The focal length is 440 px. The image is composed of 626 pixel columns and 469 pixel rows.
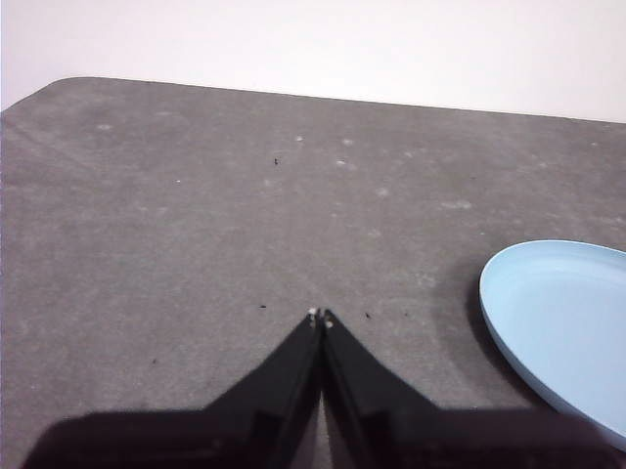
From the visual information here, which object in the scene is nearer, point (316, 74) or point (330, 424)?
point (330, 424)

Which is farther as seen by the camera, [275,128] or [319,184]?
[275,128]

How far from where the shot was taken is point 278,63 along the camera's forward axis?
0.71 metres

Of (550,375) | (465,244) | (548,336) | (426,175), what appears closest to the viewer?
(550,375)

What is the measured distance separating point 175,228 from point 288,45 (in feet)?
1.45

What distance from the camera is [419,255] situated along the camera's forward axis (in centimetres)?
37.8

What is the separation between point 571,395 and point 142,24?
713mm

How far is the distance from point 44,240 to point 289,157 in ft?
0.88

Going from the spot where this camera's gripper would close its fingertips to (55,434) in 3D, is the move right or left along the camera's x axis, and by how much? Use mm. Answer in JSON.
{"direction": "left", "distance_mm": 32}

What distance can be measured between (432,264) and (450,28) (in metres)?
0.49

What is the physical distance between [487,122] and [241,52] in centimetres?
40.7

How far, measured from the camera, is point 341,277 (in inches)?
13.45

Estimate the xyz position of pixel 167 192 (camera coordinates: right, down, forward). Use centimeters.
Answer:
(-14.5, -4.0, 42.1)

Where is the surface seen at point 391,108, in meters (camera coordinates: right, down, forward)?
(0.117, -0.208, 0.729)

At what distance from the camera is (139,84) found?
0.70 meters

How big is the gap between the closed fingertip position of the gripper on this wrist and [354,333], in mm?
166

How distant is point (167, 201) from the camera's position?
16.03 inches

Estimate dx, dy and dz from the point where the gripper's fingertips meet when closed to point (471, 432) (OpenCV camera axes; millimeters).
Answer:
(18, -3, -79)

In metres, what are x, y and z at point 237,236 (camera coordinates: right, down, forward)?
(-0.070, 0.001, 0.371)

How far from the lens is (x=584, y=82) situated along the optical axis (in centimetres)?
75.3

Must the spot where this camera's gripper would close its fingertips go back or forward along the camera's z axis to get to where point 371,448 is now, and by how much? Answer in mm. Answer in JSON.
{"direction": "back", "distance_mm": 67}

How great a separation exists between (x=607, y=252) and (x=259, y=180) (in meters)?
0.32

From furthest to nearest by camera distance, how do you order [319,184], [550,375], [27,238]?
[319,184], [27,238], [550,375]

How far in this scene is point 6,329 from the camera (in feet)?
0.87

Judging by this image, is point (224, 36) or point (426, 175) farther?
point (224, 36)

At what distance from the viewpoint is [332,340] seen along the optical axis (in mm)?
108

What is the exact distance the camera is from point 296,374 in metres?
0.09
